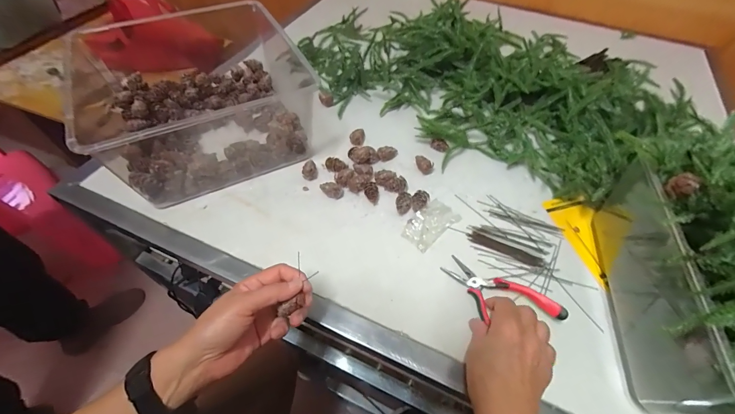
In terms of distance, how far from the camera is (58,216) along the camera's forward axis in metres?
0.961

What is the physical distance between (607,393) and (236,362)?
39.6 cm

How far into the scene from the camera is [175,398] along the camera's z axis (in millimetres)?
280

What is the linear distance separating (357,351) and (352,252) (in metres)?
0.225

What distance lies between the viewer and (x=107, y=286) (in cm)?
110.4

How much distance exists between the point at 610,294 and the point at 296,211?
17.69 inches

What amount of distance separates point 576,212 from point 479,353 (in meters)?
0.313

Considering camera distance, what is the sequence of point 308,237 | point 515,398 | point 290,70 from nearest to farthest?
point 515,398 < point 308,237 < point 290,70

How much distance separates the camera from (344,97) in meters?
0.654

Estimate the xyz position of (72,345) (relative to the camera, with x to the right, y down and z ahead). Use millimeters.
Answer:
(-881, 414, 961)

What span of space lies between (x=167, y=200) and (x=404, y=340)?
38.5 cm

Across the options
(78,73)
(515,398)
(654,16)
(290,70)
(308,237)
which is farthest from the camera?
(78,73)

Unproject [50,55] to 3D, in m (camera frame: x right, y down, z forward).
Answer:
(-1.081, -0.515, 1.093)

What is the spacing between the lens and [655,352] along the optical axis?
0.354 m

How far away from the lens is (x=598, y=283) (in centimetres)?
43.5

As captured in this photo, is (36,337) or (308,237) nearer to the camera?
(308,237)

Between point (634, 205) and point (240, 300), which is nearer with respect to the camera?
point (240, 300)

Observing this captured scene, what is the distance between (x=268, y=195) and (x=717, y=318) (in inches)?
19.58

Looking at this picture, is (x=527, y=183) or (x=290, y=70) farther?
(x=290, y=70)

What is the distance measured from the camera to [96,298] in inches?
43.08

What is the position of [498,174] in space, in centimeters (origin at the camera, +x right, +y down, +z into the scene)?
(22.3, -5.5, 54.8)

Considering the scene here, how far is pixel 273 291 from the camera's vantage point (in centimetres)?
31.3

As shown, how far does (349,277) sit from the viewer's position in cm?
43.6
